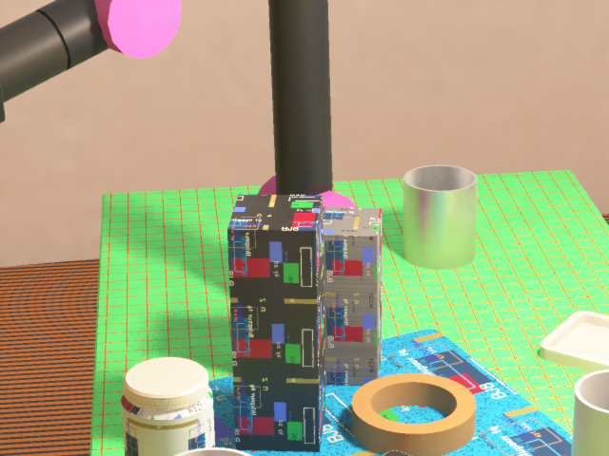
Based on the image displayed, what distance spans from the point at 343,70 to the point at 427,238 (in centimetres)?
205.2

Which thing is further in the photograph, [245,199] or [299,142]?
[299,142]

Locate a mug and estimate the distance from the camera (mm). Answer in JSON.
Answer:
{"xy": [440, 217], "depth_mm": 1752}

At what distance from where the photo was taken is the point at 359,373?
5.023ft

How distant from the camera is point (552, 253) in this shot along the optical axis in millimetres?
1812

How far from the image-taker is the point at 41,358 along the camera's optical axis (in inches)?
133.59

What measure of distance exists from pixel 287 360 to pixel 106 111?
239.4 centimetres

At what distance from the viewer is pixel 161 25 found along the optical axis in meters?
1.424

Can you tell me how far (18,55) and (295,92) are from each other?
1.046 ft

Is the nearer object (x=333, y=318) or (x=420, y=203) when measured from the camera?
(x=333, y=318)

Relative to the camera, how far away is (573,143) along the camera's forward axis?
395.7cm

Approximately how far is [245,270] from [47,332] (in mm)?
2201

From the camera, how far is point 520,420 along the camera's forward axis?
1.473 m

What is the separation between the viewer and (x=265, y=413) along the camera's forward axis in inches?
55.78

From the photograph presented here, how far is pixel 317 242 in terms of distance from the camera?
1.363m

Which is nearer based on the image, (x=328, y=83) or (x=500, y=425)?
(x=500, y=425)

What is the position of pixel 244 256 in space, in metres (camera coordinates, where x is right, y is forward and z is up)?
(-0.050, 1.360, -0.023)

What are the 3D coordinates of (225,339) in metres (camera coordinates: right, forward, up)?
(-0.077, 1.633, -0.110)
